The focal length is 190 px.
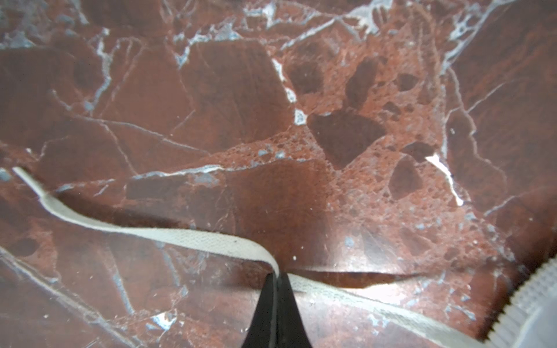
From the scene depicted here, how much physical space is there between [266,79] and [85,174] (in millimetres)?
95

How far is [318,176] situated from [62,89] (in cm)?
12.0

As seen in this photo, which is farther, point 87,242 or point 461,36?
point 87,242

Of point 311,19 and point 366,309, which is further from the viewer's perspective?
point 366,309

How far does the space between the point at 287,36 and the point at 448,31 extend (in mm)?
64

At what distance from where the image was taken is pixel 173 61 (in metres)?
0.083

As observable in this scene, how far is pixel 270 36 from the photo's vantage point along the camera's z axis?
0.264 feet

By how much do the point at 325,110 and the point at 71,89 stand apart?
113mm

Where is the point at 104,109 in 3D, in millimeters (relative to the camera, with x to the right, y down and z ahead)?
(-78, -27, 88)

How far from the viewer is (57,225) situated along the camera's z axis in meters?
0.098

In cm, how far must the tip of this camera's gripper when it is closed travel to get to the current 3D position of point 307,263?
1.8

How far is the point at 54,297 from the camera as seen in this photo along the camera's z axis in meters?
0.105

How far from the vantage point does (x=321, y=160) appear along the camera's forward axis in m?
0.088

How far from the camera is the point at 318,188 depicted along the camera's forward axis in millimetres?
90

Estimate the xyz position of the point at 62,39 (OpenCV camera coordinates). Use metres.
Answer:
(-0.092, -0.054, 0.084)

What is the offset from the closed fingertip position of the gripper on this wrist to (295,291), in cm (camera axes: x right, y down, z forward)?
(1.0, 0.5, 0.5)

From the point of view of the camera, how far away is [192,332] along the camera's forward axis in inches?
4.14

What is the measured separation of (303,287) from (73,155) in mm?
125

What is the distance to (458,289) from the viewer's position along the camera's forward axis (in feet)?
0.314

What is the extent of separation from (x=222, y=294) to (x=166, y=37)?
115mm

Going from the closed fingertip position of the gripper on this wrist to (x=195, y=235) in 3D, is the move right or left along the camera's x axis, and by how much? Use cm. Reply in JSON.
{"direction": "left", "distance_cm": 3.9}

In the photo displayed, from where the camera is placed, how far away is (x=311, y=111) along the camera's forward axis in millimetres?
85

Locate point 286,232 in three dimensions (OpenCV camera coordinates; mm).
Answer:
(4, 27, 94)

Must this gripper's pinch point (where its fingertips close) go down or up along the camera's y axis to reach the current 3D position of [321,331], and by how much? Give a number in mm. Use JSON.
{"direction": "down", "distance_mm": 27}
